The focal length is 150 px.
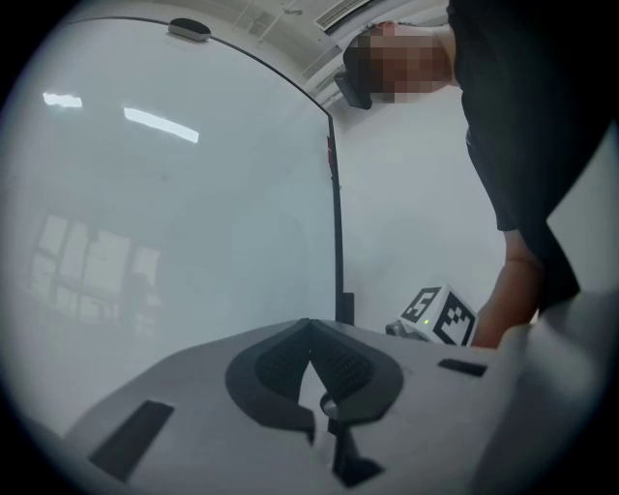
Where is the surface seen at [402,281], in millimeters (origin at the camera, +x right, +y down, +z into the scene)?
(472, 171, 656)

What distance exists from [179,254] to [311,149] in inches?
12.26

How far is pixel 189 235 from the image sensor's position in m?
0.116

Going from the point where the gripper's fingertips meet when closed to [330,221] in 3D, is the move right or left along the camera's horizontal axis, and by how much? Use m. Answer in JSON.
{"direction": "right", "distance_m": 0.030}

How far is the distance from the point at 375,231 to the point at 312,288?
0.756 m

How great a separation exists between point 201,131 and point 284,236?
18.3 centimetres

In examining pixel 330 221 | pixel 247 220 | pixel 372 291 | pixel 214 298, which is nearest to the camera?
pixel 214 298

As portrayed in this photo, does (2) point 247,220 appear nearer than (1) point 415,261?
Yes

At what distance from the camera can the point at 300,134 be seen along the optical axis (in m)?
0.269

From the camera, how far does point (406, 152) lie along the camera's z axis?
76.7 cm

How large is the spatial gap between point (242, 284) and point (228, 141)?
0.621ft

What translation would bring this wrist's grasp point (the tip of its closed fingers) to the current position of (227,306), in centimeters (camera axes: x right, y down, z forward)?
(-9.0, 0.6, 1.9)

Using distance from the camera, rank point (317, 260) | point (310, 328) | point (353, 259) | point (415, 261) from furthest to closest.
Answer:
point (353, 259), point (415, 261), point (317, 260), point (310, 328)

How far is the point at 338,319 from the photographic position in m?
0.223

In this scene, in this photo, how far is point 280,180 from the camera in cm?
20.8

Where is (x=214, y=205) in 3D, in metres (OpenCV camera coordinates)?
(-0.103, -0.046, 0.138)

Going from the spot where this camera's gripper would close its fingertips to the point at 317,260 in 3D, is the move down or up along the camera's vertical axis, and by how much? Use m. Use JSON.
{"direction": "up", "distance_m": 0.034}

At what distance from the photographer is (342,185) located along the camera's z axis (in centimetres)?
103.4

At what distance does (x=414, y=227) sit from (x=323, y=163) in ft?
2.125

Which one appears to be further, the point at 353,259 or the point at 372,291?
the point at 353,259

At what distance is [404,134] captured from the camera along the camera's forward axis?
0.788 metres

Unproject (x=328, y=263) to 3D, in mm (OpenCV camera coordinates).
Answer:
(31, 26, 241)

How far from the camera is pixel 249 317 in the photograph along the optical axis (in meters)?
0.141

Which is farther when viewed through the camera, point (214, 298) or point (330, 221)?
point (330, 221)

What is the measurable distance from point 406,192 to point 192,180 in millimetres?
961

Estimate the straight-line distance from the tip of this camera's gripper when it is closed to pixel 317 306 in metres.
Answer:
0.103

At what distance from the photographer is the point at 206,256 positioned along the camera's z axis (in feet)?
0.411
